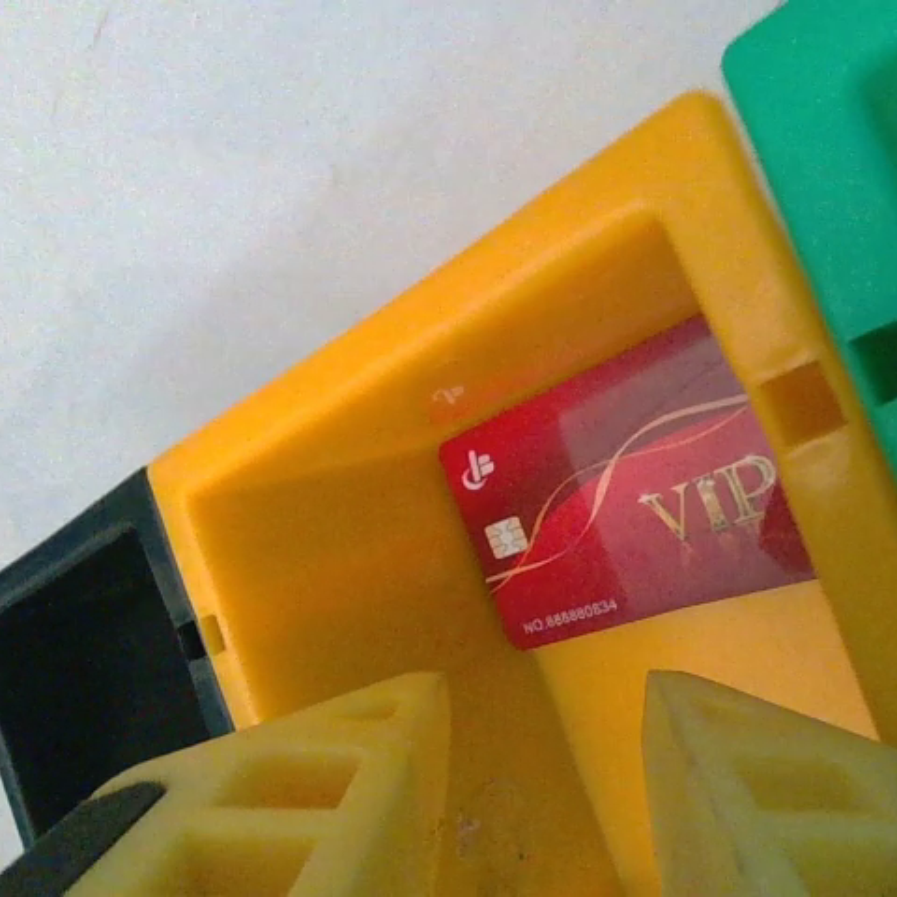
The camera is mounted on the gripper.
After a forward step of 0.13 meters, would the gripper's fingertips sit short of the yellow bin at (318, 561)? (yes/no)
no

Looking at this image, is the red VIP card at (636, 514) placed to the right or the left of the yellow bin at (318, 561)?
right

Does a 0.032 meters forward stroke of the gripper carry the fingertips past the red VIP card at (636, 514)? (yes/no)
no

